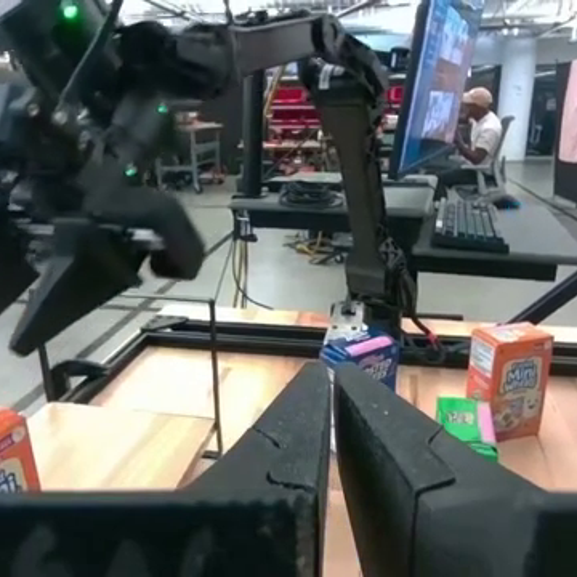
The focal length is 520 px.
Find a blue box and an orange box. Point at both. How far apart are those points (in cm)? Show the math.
Blue box: at (369, 350), depth: about 52.7 cm
Orange box: at (512, 347), depth: about 53.2 cm
Difference across the image: about 14.8 cm
Depth difference = 53.2 - 52.7 = 0.5 cm
Distance = sqrt(difference across the image^2 + depth difference^2) = sqrt(14.8^2 + 0.5^2) = 14.8 cm
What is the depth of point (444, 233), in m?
1.123
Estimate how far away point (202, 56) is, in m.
0.377
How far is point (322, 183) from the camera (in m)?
1.221
